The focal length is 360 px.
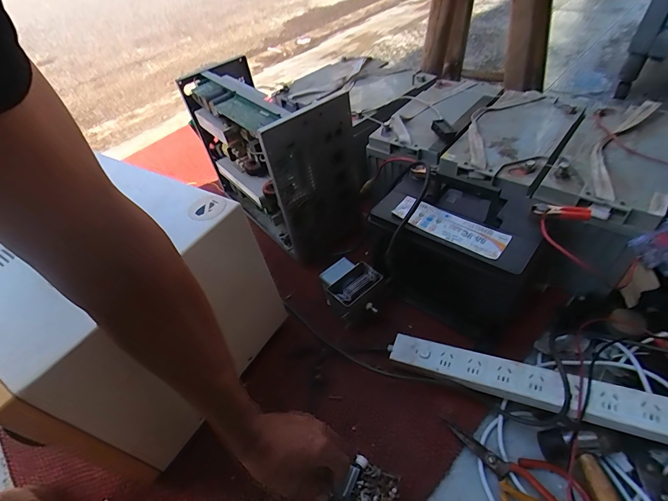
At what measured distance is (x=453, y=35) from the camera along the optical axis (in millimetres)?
1085

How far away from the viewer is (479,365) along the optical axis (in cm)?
54.7

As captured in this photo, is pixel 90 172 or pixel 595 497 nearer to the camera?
pixel 90 172

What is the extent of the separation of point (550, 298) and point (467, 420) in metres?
0.281

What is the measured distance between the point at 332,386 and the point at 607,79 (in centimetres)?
131.8

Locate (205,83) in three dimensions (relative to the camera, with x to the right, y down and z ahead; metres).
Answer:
(-0.288, -0.375, 0.798)

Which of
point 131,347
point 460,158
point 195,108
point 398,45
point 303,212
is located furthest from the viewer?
point 398,45

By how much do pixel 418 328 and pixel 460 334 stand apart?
0.073 m

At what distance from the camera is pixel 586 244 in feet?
1.757

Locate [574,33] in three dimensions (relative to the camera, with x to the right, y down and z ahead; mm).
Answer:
(920, -830, 1360)

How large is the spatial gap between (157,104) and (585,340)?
2.061 m

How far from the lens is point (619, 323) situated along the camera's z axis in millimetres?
563

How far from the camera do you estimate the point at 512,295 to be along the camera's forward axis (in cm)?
50.6

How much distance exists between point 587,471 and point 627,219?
1.153 ft

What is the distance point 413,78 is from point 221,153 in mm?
531

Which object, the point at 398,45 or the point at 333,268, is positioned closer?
the point at 333,268

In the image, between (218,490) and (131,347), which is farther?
(218,490)

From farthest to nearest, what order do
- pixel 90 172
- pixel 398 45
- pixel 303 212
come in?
1. pixel 398 45
2. pixel 303 212
3. pixel 90 172

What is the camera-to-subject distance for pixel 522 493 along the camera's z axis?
46.4cm

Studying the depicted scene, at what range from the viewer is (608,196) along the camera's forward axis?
52.6 cm

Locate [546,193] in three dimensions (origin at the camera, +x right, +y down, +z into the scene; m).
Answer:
(0.341, -0.092, 0.572)

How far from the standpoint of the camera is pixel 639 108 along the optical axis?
0.635 m

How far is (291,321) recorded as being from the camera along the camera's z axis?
69.9 cm
